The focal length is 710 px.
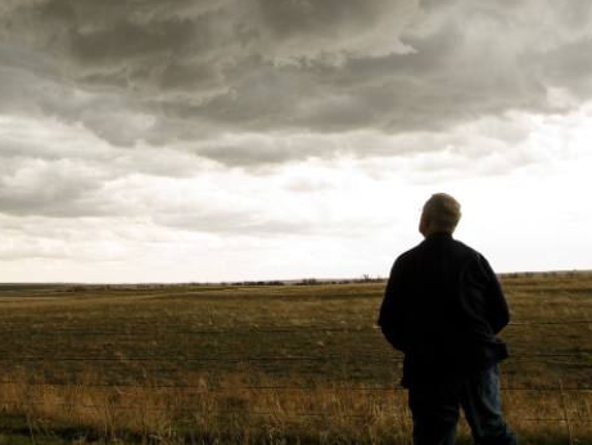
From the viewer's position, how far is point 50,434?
30.9ft

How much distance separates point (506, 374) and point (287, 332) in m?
16.3

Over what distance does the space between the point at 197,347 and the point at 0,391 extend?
14.4 metres

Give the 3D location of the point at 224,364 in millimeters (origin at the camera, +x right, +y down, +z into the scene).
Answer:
(-2481, 4723, 23959)

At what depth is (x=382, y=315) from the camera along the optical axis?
5.20m

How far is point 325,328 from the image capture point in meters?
36.8

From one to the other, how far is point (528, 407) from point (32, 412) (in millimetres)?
8484

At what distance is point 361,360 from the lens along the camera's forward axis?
965 inches

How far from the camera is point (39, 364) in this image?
24.6m

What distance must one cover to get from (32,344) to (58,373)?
40.4ft

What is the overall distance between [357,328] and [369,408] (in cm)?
2434

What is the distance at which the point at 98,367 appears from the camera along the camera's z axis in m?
23.8

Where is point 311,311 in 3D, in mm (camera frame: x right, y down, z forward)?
(903, 6398, 51880)

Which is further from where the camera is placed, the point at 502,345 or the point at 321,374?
the point at 321,374

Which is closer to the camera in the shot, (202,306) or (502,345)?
(502,345)

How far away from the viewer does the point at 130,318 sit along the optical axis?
1936 inches

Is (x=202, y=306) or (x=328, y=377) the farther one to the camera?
(x=202, y=306)

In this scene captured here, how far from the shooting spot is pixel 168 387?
17506 mm

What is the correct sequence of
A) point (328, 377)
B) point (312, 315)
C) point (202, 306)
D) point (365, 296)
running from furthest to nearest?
point (365, 296) > point (202, 306) > point (312, 315) > point (328, 377)

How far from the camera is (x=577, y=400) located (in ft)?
47.2

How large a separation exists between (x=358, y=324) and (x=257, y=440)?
30.0 metres

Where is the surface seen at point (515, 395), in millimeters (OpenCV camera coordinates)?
(4367, 3478, 15085)

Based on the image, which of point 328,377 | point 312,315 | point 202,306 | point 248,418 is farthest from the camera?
point 202,306
